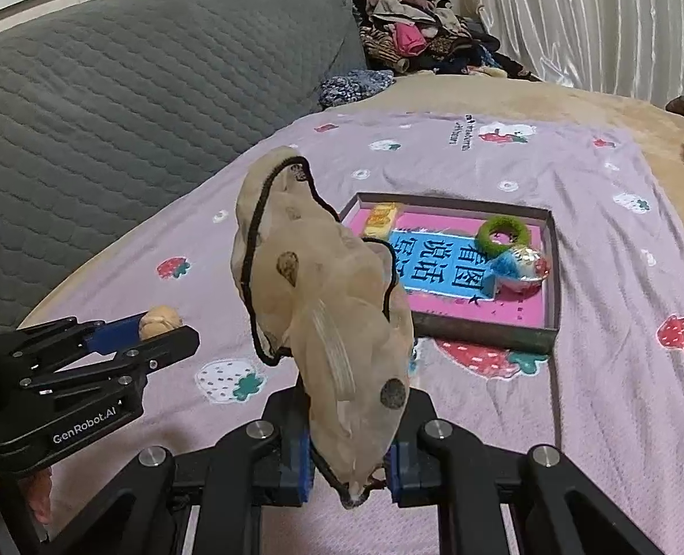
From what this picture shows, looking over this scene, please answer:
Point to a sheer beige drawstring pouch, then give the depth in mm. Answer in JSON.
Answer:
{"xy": [325, 304], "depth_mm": 81}

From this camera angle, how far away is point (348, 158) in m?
0.72

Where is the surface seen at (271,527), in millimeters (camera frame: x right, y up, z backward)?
(-55, -193, -220)

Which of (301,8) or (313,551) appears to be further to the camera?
(301,8)

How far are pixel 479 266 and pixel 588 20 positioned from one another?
8.090ft

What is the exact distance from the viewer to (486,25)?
1.80 m

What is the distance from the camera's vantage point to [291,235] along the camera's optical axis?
0.294 ft

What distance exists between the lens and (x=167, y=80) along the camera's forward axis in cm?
71.0

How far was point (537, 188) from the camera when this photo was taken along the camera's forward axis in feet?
1.68

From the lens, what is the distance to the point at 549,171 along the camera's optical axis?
0.55m

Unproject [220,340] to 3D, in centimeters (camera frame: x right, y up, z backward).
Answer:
(-14.2, -7.4, -39.4)

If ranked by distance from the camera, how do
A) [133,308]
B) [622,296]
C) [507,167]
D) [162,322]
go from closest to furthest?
[162,322], [622,296], [133,308], [507,167]

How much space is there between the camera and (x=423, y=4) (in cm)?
157.4

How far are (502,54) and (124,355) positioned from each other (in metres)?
2.37

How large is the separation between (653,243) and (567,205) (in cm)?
15.7

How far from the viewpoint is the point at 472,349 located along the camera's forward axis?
1.102 feet

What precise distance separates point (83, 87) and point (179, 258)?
1.560 feet

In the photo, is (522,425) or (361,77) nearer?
(522,425)
